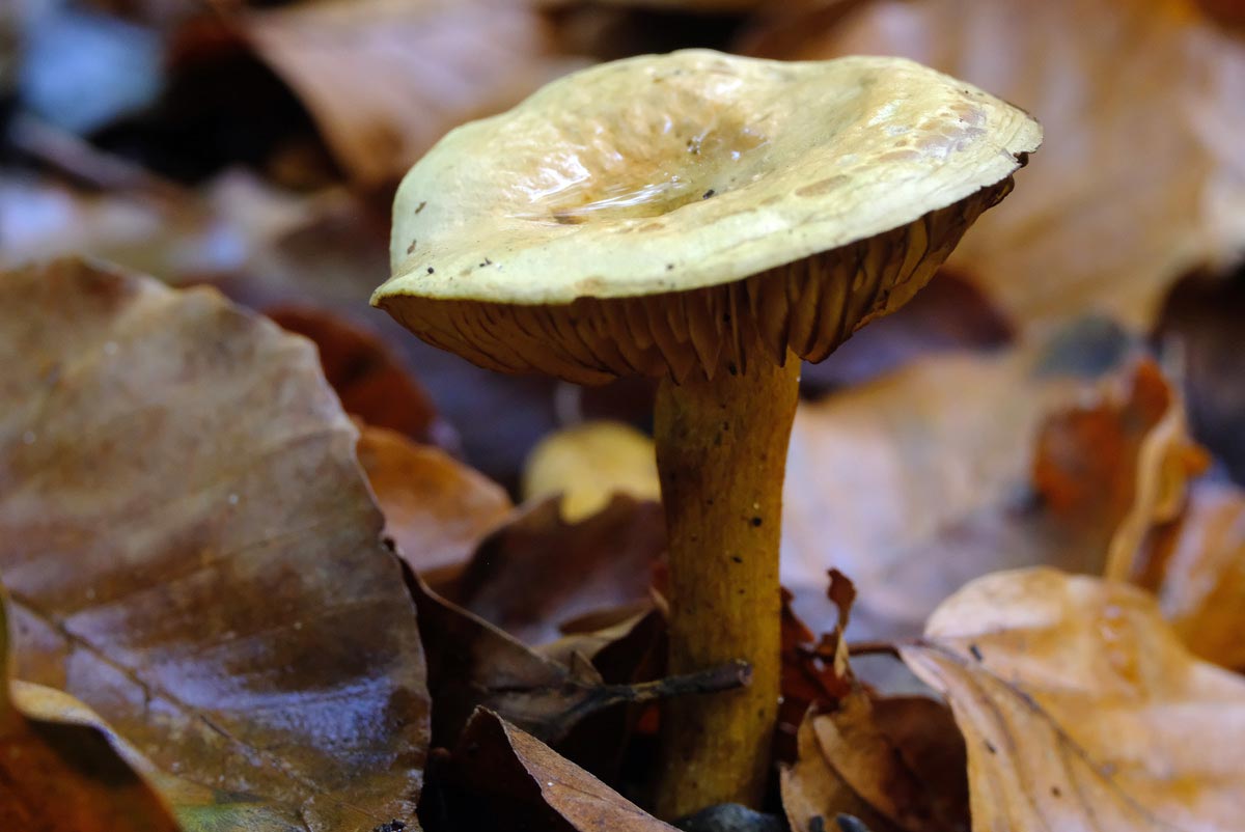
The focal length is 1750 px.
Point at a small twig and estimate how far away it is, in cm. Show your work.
Position in the image: (683, 684)
Edge pixels: (603, 697), (751, 672)
Size in pixels = √((751 − 603)² + (697 − 672)²) = 150 px
True size ≈ 1.3 cm
Depth = focal length × true size / size in pixels = 1750 × 1.3 / 150 = 15.2 cm
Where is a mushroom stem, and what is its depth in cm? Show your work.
Position in the image: (722, 575)
Edge pixels: (715, 802), (734, 365)
Size in pixels = √((734 − 715)² + (802 − 365)²) = 437 px
True size ≈ 3.7 cm
Depth = focal length × true size / size in pixels = 1750 × 3.7 / 437 = 14.8 cm
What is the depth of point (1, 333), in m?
0.174
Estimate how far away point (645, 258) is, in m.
0.116
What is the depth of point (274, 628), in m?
0.152
